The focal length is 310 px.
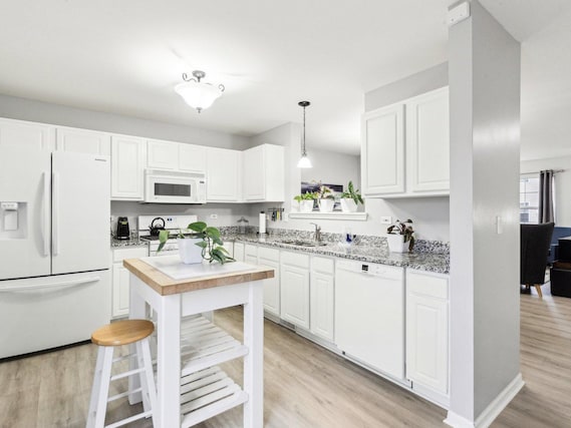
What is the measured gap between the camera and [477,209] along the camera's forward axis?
182 cm

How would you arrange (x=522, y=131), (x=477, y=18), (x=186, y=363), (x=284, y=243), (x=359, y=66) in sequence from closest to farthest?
(x=186, y=363)
(x=477, y=18)
(x=359, y=66)
(x=284, y=243)
(x=522, y=131)

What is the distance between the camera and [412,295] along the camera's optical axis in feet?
6.89

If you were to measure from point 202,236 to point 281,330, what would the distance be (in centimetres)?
188

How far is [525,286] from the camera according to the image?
5.02 m

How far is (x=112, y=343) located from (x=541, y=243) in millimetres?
5212

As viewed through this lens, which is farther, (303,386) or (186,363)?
(303,386)

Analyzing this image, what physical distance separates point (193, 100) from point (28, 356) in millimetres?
2602

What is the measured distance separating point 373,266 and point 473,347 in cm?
77

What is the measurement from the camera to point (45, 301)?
272cm

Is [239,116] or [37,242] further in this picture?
[239,116]

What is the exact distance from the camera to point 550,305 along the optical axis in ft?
13.8

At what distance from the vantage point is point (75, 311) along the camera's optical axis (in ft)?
9.35

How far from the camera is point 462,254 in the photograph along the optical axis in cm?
181

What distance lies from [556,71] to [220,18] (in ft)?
9.43

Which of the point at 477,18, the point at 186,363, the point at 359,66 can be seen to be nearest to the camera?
the point at 186,363

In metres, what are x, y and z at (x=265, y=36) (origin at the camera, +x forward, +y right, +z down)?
(2.22, -0.14, -1.25)

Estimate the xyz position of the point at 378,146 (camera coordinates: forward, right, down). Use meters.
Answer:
(2.67, 0.79, -0.57)

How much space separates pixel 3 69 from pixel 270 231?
3247mm

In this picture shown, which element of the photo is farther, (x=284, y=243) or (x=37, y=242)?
(x=284, y=243)

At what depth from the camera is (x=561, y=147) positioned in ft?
19.9

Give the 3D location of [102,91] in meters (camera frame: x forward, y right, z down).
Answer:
(3.15, -1.85, -1.24)

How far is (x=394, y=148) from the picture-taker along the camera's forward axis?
100 inches
